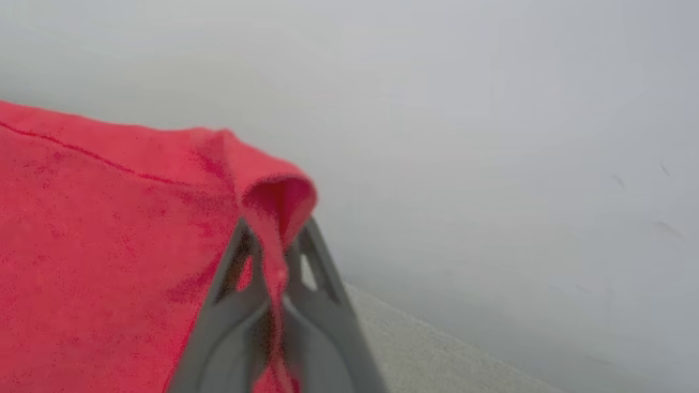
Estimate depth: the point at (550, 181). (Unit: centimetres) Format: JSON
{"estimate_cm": 50.8}

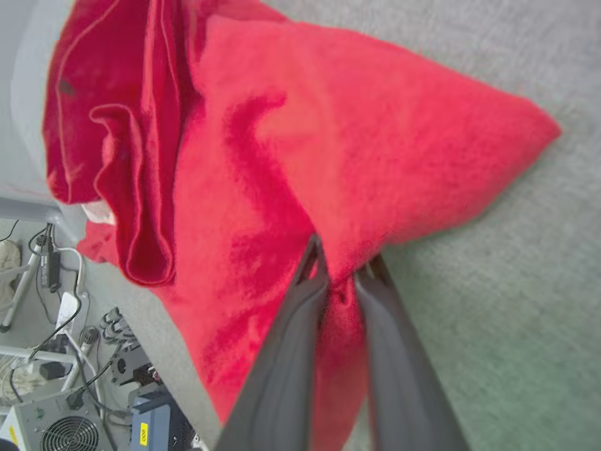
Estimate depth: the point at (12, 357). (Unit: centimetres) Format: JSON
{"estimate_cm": 87.4}

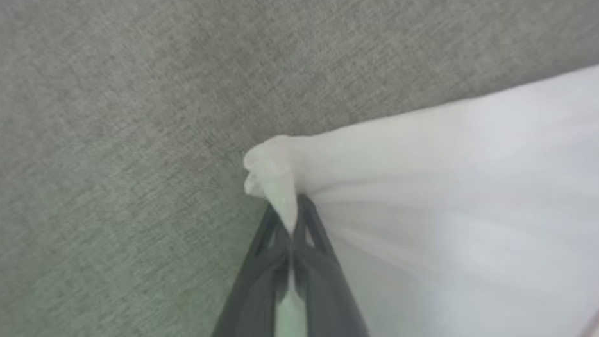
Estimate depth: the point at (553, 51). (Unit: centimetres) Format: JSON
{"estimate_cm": 8.0}

